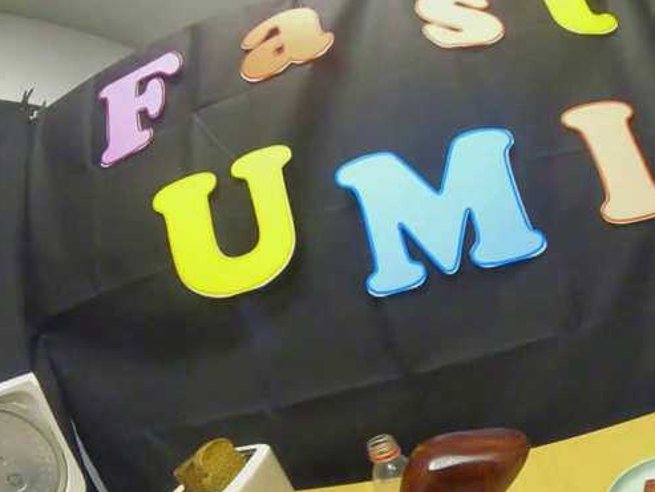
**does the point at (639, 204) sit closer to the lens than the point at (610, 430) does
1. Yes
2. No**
2

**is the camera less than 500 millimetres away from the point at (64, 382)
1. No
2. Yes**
1

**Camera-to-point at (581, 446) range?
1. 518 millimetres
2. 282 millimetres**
1

